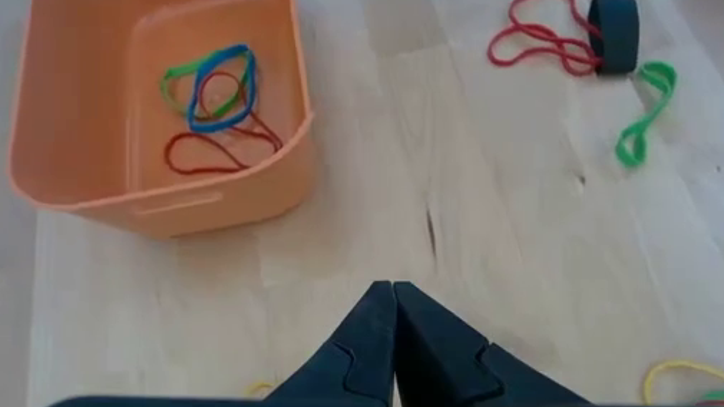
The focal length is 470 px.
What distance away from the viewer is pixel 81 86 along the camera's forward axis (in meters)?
0.264

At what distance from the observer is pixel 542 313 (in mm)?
235

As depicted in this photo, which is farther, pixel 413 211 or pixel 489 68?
pixel 489 68

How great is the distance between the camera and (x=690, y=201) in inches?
9.93

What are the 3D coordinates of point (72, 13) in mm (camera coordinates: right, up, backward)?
(-172, 113, -268)

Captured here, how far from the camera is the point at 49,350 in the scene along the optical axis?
0.811 ft

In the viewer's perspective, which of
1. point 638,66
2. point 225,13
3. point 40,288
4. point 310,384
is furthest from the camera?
point 225,13

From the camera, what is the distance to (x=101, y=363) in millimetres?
242

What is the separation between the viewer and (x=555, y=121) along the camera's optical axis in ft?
0.910

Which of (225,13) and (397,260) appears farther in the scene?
(225,13)

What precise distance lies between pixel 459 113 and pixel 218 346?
19.2cm

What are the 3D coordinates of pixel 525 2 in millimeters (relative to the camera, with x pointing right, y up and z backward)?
(106, 131, -313)

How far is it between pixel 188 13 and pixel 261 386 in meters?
0.262

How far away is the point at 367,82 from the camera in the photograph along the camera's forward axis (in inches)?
11.78

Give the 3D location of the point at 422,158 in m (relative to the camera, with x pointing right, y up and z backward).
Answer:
(0.035, 0.026, -0.275)

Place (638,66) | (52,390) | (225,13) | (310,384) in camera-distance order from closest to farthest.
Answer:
(310,384), (52,390), (638,66), (225,13)

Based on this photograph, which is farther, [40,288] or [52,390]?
[40,288]

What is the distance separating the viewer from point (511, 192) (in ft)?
0.860

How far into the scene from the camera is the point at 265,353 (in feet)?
0.781

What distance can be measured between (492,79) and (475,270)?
0.122m

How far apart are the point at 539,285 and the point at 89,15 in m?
0.311

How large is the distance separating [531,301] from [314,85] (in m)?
0.183

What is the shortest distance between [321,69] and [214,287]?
6.10 inches
